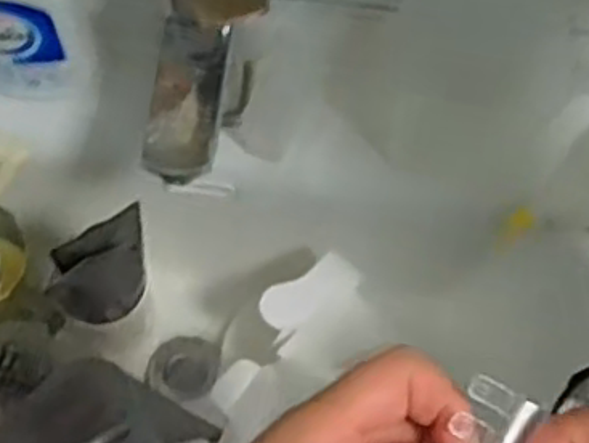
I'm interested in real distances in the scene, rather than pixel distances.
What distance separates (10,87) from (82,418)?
237 millimetres

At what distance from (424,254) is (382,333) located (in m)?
0.07

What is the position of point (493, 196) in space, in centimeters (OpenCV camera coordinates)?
(14.4, -1.8, 66.8)

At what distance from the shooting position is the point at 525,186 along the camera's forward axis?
66.5 cm

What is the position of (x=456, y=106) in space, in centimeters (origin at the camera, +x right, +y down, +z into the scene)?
(11.2, -7.9, 63.8)

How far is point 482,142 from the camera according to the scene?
25.61 inches

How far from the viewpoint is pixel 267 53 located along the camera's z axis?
26.13 inches

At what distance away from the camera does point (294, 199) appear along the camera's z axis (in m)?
0.68

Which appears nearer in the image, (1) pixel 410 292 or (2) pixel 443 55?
(2) pixel 443 55

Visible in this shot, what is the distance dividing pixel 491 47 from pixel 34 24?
0.977 feet

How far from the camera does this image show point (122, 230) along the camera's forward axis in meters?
0.55

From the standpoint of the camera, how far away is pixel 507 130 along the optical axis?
648 millimetres

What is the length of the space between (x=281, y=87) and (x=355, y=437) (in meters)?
0.43

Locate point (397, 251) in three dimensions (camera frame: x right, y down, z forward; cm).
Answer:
(7.4, 2.1, 67.2)

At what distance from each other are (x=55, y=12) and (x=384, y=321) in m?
0.31

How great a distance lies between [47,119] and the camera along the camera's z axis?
0.66 metres

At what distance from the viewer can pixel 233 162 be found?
66.7cm

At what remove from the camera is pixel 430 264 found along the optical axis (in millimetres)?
680

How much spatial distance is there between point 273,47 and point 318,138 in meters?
0.07
